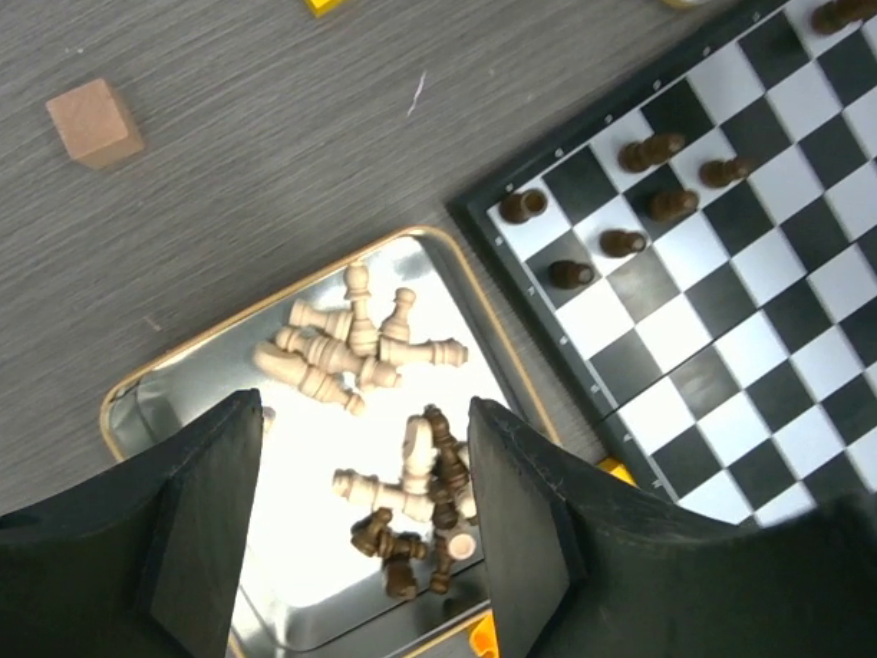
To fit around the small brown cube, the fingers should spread three centimetres.
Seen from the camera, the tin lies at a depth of thirty-three centimetres.
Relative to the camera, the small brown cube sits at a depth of twenty-nine centimetres.
